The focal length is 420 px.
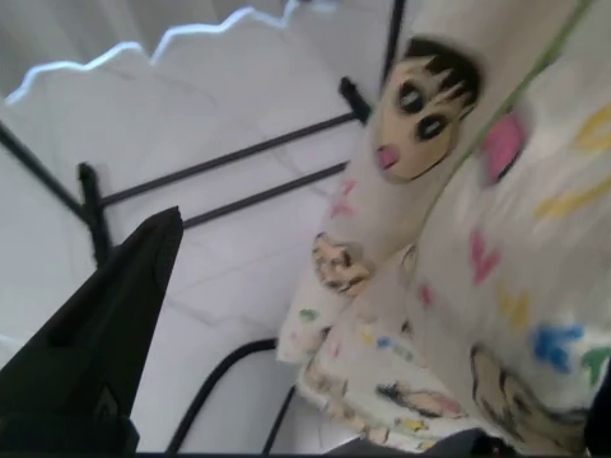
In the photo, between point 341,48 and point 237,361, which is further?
point 341,48

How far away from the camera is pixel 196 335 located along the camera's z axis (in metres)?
0.836

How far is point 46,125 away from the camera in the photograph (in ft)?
3.641

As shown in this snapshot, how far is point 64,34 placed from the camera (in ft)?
3.636

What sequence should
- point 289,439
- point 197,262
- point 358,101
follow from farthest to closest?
point 358,101 > point 197,262 > point 289,439

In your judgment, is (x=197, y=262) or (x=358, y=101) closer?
(x=197, y=262)

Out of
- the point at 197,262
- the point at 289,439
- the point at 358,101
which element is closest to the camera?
the point at 289,439

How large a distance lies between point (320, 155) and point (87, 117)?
0.647 meters

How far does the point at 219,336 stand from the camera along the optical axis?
0.835m

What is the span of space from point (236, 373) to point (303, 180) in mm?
469

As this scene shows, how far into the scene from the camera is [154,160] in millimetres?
1050

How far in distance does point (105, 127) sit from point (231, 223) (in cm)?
47.1

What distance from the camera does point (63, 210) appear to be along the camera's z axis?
38.50 inches

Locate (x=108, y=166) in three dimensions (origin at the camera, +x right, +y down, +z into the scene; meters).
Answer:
(-0.498, -0.159, 1.045)

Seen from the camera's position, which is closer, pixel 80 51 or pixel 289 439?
pixel 289 439

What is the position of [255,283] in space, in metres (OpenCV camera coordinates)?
(-0.107, 0.117, 0.890)

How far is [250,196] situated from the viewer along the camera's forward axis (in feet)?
3.267

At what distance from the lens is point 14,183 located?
1018mm

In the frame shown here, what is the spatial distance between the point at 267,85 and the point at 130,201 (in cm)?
49.7

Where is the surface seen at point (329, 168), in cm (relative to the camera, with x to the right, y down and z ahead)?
(5.9, -14.9, 102.6)

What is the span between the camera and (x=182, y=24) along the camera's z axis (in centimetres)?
124.6

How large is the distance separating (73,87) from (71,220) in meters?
0.453

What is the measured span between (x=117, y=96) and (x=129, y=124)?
11.5cm
